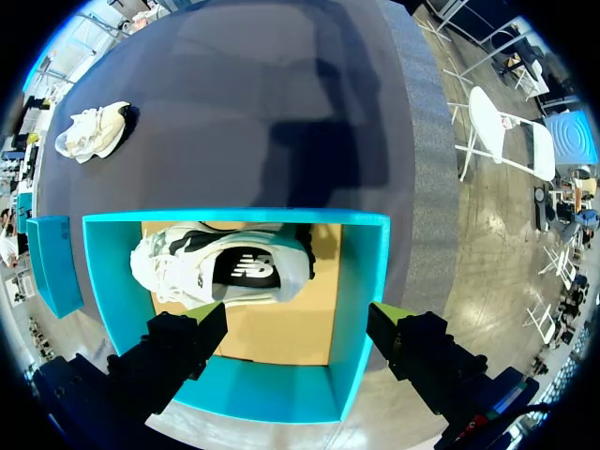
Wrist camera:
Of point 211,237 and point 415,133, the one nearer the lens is point 211,237.
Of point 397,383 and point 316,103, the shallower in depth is point 316,103.
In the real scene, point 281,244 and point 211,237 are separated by 9.7 cm, point to point.
